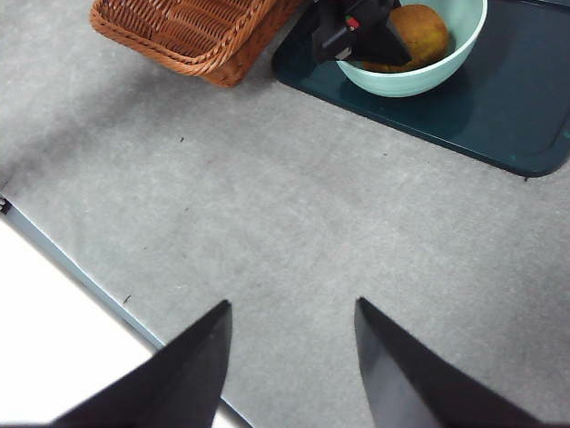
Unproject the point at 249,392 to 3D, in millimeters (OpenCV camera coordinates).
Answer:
(-26, 129, 297)

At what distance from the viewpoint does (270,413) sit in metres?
0.288

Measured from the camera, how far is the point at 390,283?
296mm

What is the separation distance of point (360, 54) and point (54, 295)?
0.340 metres

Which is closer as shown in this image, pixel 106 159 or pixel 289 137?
pixel 289 137

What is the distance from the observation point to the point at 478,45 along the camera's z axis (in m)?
0.345

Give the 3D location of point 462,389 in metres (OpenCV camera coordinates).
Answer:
(0.032, 0.032, 0.074)

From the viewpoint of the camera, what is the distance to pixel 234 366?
12.09 inches

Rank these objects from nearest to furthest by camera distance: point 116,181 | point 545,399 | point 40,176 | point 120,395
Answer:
point 120,395 → point 545,399 → point 116,181 → point 40,176

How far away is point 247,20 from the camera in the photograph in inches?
13.80

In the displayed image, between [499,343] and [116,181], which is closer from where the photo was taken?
[499,343]

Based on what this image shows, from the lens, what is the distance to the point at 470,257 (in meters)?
0.287

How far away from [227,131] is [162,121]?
3.09 inches

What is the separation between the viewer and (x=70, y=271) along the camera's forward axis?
38.5 centimetres

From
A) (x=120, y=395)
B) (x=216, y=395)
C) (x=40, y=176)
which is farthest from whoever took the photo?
(x=40, y=176)

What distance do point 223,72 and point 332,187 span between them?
151mm

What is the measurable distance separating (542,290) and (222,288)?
0.229m

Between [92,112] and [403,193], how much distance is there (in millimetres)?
350

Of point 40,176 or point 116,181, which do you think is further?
point 40,176

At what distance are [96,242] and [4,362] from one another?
129mm

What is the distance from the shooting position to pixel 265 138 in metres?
0.377

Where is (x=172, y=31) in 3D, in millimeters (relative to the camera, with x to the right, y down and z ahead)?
(-124, -203, 459)

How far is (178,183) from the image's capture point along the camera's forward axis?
38.7cm
